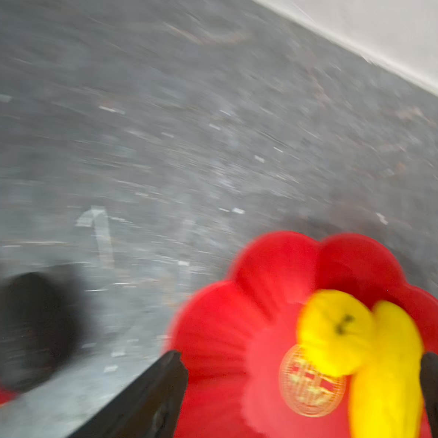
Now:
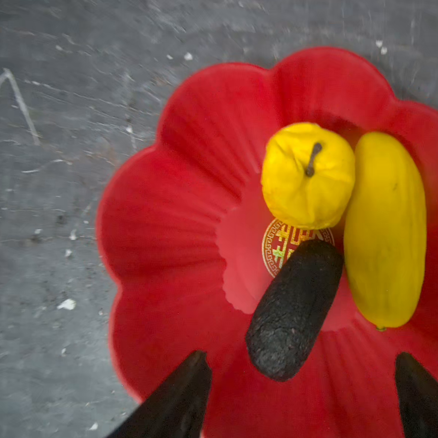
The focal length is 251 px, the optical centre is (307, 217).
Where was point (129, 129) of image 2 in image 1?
[185, 263]
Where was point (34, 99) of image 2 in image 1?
[113, 231]
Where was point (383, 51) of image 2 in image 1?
[383, 221]
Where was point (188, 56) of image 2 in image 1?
[237, 211]
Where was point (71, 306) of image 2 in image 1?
hidden
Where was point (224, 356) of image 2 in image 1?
out of view
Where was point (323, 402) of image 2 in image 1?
out of view
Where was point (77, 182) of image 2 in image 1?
[131, 304]
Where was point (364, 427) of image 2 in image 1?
out of view
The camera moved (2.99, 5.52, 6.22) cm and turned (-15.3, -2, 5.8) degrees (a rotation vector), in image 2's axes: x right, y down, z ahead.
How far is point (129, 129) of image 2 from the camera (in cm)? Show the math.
Same point in image 1: (185, 263)
Lens distortion: small, but non-square pixels can throw off triangulation
Depth ≈ 21.0 cm
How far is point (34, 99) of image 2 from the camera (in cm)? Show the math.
Same point in image 1: (113, 231)
Lens distortion: small, but non-square pixels can throw off triangulation
Depth ≈ 21.0 cm
